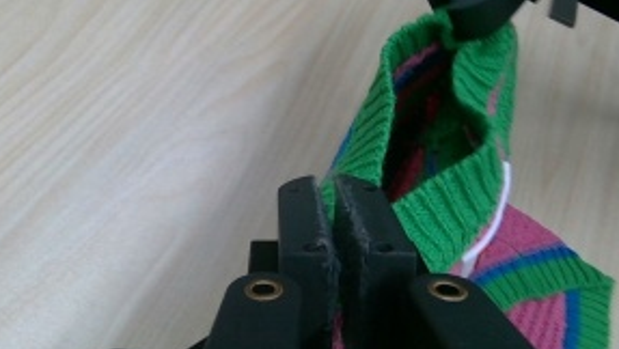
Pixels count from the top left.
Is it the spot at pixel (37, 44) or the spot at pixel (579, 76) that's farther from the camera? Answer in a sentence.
Between the spot at pixel (37, 44) and the spot at pixel (579, 76), the greater distance from the camera belongs to the spot at pixel (579, 76).
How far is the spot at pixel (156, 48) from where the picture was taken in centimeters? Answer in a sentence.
The distance between the lens and the spot at pixel (156, 48) is 26.4 cm.
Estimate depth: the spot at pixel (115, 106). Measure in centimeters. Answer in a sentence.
From where the picture was taken, the spot at pixel (115, 106) is about 23.8 cm away.
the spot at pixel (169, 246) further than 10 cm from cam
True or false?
true
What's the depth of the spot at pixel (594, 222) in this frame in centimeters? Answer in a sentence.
The range from the camera to the spot at pixel (594, 222) is 28.0 cm.
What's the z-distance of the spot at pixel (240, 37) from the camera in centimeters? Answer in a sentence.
From the lens, the spot at pixel (240, 37) is about 28.4 cm away.
